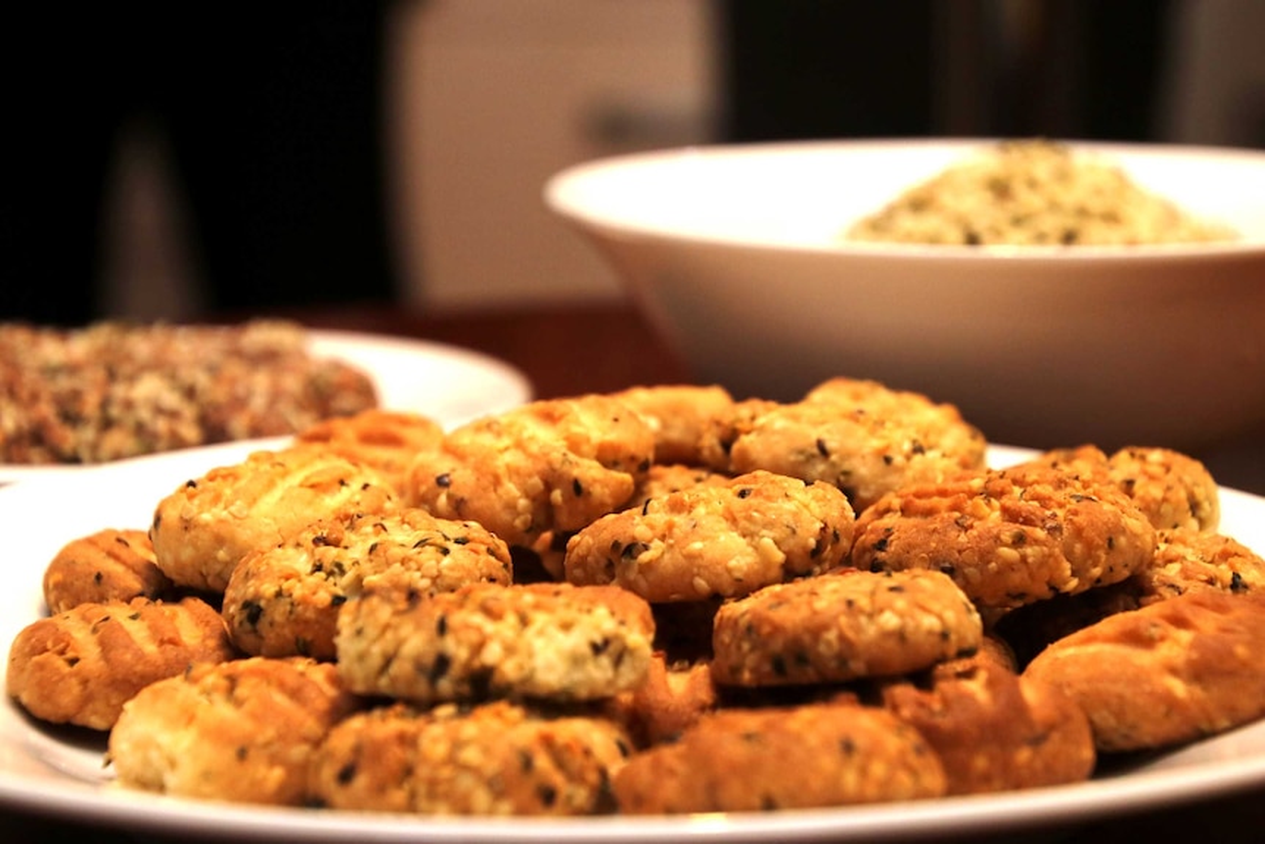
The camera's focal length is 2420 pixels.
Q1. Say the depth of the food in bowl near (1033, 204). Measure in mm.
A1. About 700mm.

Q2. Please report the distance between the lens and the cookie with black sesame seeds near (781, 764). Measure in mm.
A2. About 406mm.

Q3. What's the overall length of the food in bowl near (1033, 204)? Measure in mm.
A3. About 113mm.

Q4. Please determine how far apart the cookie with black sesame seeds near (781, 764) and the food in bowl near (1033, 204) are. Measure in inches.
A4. About 13.0in.

